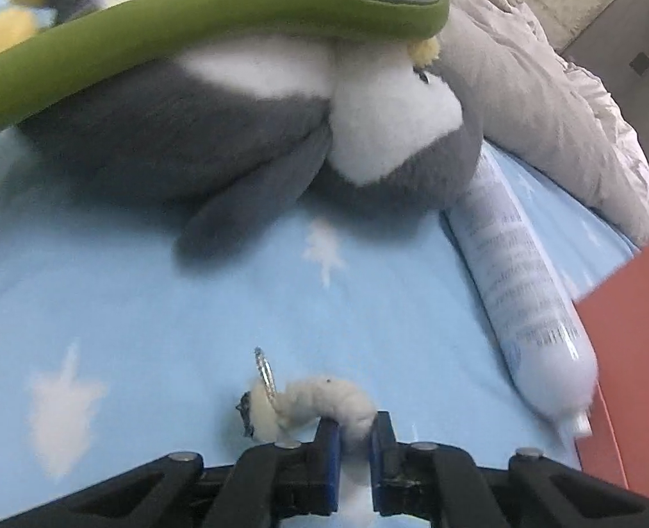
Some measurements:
[INFO] the point at (x=319, y=307) z-depth: 9.6 in
[INFO] farther from viewpoint the point at (x=238, y=484) vs the white spray bottle: the white spray bottle
[INFO] range to the point at (x=268, y=402): 6.4 in
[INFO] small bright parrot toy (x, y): small bright parrot toy not visible
